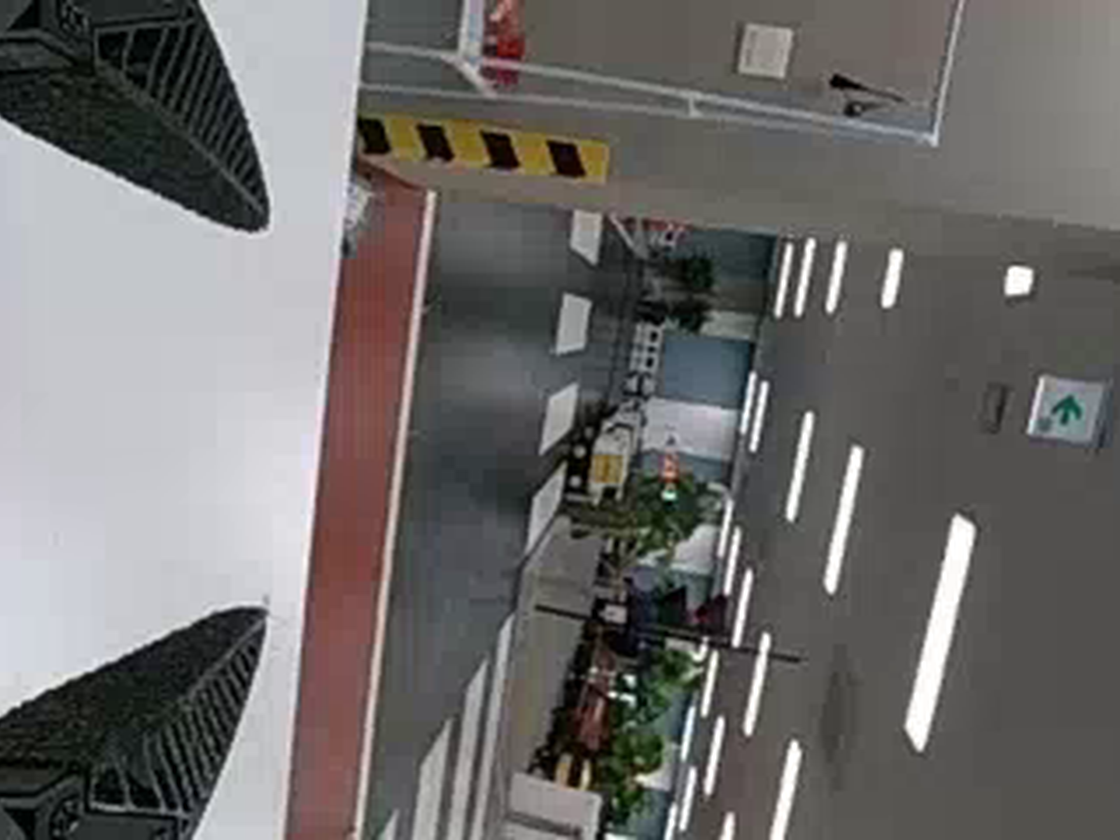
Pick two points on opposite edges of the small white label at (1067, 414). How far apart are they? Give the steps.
True span ~ 21.0 cm
Edges: (1064, 438), (1072, 383)
Span in pixels = sqrt((1072 - 1064)**2 + (438 - 383)**2) = 56 px
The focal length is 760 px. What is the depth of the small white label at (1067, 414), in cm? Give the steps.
Distance = focal length * true span / span in pixels = 760 * 21.0 / 56 = 285.0 cm
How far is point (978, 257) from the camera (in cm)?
254.5
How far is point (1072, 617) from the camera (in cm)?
290.9
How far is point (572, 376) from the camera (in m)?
8.057
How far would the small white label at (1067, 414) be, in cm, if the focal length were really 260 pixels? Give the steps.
Distance = focal length * true span / span in pixels = 260 * 21.0 / 56 = 97.5 cm
